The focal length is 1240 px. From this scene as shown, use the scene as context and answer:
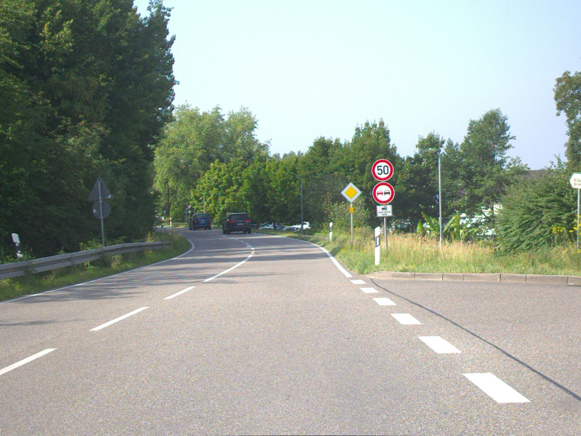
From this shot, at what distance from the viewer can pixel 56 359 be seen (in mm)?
12577

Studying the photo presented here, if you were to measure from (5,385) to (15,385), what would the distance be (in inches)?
3.1

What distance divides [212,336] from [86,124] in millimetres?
42001

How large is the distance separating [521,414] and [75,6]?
201ft

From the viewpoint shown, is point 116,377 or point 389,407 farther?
point 116,377

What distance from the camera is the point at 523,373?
1048cm

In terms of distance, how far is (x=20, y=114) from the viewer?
48.2 m

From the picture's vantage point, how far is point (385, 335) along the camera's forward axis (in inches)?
546

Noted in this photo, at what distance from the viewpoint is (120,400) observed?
957 centimetres

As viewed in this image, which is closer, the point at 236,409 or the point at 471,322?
the point at 236,409

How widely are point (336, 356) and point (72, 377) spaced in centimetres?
253

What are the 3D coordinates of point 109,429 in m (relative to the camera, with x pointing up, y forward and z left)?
(-1.42, 8.42, 1.22)

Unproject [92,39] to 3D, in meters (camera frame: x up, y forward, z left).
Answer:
(10.00, 70.22, 11.17)

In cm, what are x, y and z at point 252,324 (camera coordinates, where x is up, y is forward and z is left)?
(-133, 1570, 48)

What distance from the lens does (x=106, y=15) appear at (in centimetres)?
6766

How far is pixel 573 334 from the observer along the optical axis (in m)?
13.4

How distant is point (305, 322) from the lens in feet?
51.5

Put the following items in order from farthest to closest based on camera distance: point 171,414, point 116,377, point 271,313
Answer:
point 271,313 → point 116,377 → point 171,414

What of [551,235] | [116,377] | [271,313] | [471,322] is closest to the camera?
[116,377]

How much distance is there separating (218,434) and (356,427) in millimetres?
924

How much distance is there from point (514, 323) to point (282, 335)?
8.96ft

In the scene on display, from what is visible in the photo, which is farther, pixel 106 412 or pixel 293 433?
pixel 106 412

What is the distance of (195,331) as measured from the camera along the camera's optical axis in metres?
14.9
